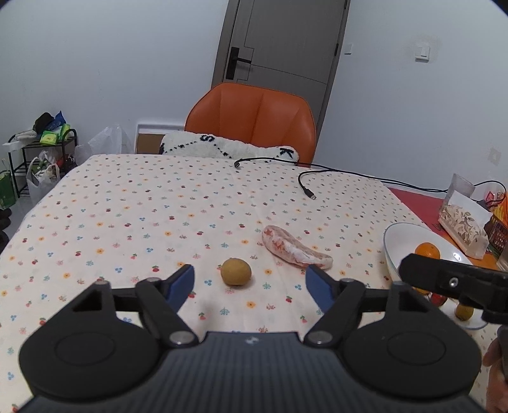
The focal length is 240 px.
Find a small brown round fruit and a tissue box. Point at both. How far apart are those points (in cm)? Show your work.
Small brown round fruit: pixel (235, 271), depth ≈ 20.3 cm
Tissue box: pixel (448, 217), depth ≈ 42.1 cm
Offset across the image ≈ 49.0 cm
Depth offset = 42.1 - 20.3 = 21.8 cm
Total distance = √(offset across the image² + depth offset²) = √(49.0² + 21.8²) = 53.6 cm
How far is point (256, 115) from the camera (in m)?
0.844
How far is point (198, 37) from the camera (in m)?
1.216
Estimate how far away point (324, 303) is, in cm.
11.2
